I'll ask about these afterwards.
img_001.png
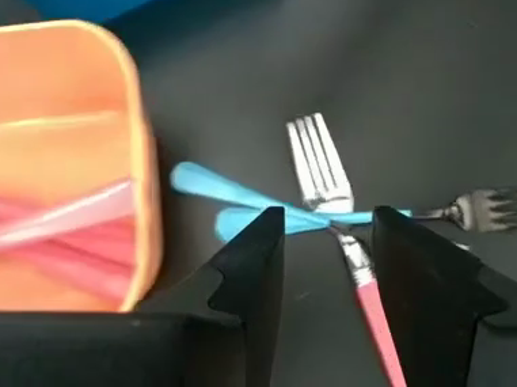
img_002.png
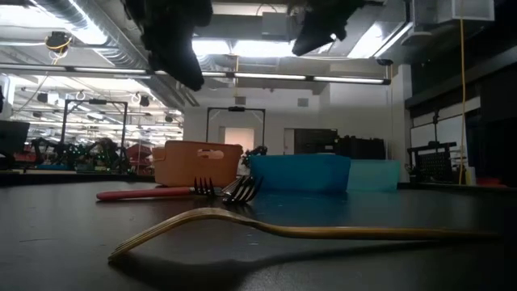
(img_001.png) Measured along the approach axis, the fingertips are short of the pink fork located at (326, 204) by one hundred thirty-seven millimetres.
